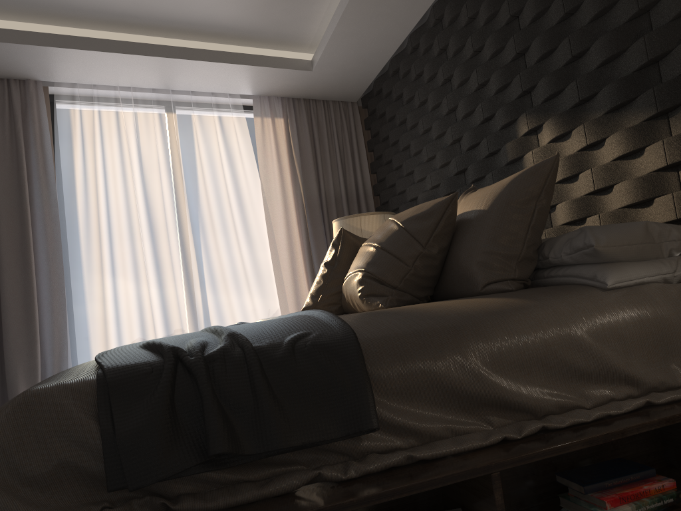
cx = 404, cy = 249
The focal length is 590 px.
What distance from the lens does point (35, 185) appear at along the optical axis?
3.93 meters

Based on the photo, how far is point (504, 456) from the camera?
4.32 ft

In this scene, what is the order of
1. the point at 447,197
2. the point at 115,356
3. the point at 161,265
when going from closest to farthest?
the point at 115,356
the point at 447,197
the point at 161,265

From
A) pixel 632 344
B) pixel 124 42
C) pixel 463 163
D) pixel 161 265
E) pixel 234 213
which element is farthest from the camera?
pixel 234 213

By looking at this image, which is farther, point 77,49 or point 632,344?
point 77,49

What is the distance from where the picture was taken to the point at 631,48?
2257 millimetres

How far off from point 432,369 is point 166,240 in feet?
11.2

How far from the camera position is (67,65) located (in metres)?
3.90

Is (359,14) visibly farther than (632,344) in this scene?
Yes

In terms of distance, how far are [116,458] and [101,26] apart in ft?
11.6

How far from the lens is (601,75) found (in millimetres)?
2436

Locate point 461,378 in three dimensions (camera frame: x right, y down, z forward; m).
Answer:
(0.14, 0.32, 1.46)

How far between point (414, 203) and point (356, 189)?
3.19 ft

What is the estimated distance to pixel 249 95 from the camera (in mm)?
4913

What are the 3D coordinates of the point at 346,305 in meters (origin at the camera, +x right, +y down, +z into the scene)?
(-0.25, 0.24, 2.52)

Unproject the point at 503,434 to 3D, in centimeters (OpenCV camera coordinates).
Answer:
(24, 45, 142)

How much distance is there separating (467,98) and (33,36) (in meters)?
2.68

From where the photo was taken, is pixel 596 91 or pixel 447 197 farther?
pixel 596 91

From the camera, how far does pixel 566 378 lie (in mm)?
1583

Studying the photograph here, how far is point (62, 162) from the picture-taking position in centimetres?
408

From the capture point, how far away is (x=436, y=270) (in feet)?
7.34

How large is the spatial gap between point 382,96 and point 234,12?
139cm

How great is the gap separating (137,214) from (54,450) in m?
3.42
